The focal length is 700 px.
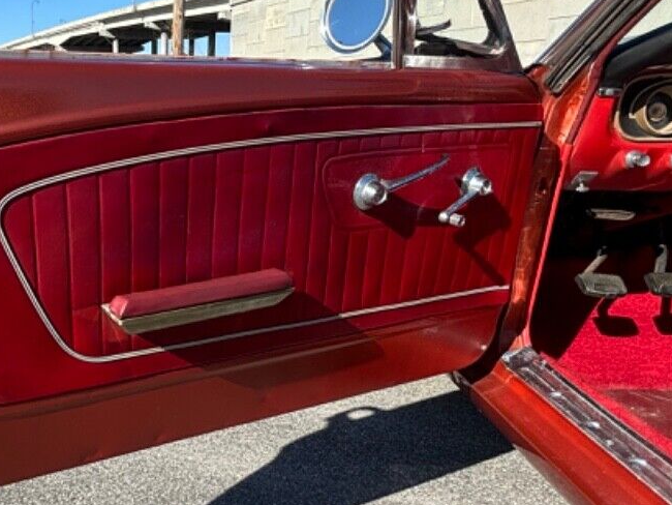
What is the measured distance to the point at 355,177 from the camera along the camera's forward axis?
4.88 feet

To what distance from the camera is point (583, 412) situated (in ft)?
5.97

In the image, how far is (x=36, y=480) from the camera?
2.22 m

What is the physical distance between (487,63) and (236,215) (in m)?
0.84

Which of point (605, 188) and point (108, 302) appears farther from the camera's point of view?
point (605, 188)

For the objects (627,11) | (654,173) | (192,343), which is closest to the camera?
(192,343)

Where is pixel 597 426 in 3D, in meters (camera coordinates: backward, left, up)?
(-1.77, -0.56, -0.40)

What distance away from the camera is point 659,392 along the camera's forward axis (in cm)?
250

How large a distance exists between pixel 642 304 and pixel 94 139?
233 cm

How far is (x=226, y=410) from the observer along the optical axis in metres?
1.45

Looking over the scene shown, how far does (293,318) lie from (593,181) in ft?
3.80

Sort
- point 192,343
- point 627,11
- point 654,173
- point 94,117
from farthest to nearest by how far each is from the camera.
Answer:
point 654,173 > point 627,11 > point 192,343 > point 94,117

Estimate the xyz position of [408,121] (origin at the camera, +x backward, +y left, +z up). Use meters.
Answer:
(-1.56, -0.13, 0.27)

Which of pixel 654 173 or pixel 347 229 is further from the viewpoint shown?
pixel 654 173

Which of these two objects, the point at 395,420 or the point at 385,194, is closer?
the point at 385,194

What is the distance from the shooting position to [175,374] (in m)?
1.34

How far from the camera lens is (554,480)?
168cm

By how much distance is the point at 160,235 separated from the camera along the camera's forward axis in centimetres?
125

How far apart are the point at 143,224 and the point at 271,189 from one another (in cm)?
27

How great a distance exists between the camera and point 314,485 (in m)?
2.42

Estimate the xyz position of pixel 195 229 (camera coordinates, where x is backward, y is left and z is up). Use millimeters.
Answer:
(-1292, 269, 44)

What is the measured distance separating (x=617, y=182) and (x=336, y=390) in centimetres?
112

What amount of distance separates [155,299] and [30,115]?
0.39 meters
